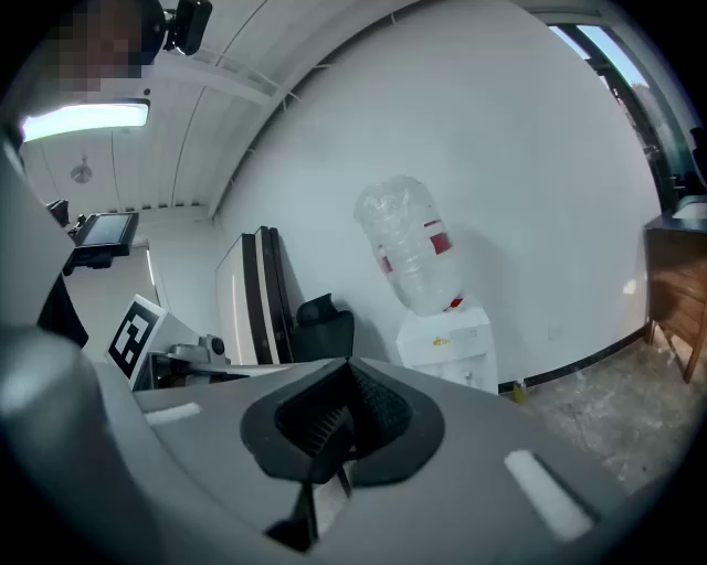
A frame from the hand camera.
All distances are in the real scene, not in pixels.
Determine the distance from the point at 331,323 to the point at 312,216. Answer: That's roughly 30.7 in.
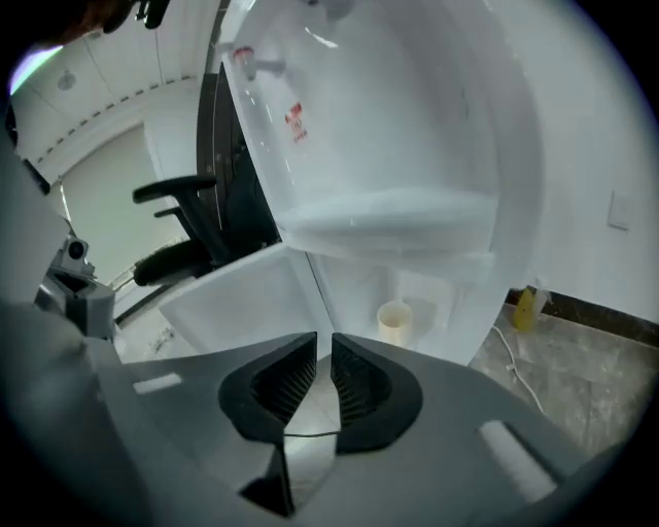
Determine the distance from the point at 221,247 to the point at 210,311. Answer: That's roughly 10.3 in.
